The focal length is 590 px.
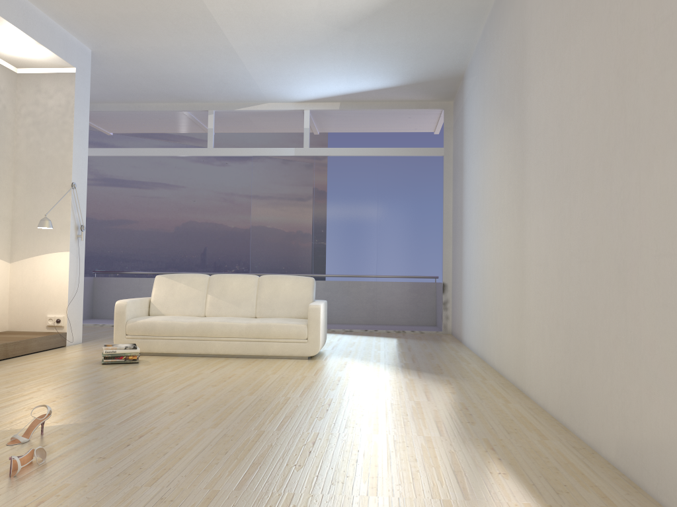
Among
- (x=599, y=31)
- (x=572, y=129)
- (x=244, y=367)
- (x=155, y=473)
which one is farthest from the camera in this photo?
(x=244, y=367)

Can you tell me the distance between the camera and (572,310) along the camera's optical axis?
3285mm

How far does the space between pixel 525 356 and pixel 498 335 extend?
40.6 inches

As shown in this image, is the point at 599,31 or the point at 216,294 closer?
the point at 599,31

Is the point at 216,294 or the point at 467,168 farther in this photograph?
the point at 467,168

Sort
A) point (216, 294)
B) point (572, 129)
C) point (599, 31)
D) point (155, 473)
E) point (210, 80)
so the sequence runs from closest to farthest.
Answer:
point (155, 473) → point (599, 31) → point (572, 129) → point (216, 294) → point (210, 80)

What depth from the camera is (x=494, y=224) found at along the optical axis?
5.60 meters

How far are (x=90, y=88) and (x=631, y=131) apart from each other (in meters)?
8.13

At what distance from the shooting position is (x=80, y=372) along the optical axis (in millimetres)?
4969

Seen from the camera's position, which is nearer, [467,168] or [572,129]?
[572,129]

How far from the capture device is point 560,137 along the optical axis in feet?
11.6

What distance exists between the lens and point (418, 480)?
245 centimetres

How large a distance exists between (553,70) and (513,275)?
5.58ft

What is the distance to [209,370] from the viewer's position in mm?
5172

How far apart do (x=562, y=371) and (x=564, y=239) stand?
0.78 metres

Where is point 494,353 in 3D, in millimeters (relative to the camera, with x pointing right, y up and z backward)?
(1468, -944, -5528)

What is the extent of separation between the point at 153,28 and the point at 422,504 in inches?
237

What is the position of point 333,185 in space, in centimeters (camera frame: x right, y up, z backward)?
(-8, 106, -918)

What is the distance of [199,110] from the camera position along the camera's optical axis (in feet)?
30.7

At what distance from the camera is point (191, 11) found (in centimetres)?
610

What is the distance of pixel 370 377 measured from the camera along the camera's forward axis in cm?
496

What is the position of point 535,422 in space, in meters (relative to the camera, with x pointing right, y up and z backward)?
(1.17, -1.00, -3.46)

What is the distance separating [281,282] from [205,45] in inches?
118
